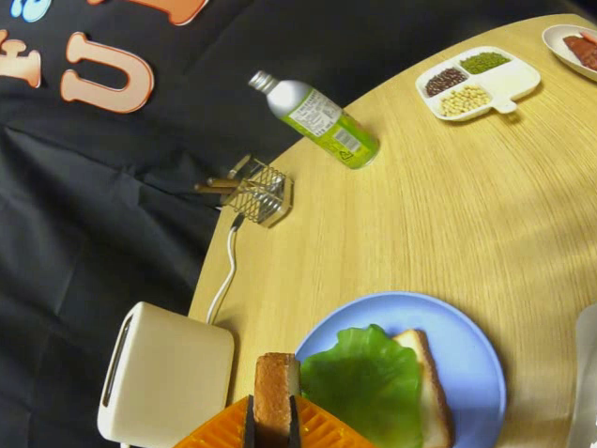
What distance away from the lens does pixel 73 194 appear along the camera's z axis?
934 mm

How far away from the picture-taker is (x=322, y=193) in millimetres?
463

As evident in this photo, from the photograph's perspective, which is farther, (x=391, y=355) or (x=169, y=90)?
(x=169, y=90)

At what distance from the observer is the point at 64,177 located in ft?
3.019

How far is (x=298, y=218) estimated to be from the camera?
18.79 inches

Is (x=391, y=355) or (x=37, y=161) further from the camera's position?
(x=37, y=161)

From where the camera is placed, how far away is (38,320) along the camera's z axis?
66.6 cm

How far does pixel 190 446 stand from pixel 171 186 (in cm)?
109.9

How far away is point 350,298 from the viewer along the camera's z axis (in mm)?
300

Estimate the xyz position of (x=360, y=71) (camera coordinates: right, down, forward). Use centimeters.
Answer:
(13.5, -37.3, 56.7)

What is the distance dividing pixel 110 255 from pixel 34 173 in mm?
547

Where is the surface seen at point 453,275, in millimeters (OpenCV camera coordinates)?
(127, 42, 224)

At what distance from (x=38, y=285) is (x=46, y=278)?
4.4 cm

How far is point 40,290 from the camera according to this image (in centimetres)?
72.2

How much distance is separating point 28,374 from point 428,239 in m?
1.078

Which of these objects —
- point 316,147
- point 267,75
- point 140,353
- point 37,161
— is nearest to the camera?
point 140,353

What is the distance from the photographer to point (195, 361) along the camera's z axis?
1.082 feet

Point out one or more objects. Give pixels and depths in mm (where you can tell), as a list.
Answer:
- blue plate [471, 357]: 155 mm
- small wire rack [257, 191]
- leafy greens [368, 385]
- cream toaster [166, 376]: 293 mm
- wooden table [509, 207]: 212 mm
- green bottle [320, 122]: 357 mm
